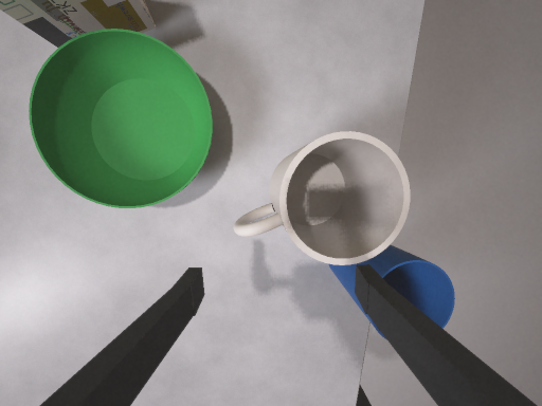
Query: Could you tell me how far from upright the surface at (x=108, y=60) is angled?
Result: 31°.
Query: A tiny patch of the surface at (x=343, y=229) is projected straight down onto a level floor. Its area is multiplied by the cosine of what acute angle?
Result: 89°.
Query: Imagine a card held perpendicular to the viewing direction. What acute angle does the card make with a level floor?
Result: 8°.
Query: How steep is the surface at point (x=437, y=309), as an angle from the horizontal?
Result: 89°.
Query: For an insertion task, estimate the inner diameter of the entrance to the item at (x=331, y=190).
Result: 83 mm.
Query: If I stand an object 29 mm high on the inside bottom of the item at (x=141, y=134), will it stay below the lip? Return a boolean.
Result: True
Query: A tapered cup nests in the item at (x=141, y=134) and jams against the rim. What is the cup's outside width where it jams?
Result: 140 mm.
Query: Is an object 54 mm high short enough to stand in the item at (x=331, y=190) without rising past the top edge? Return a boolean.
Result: True
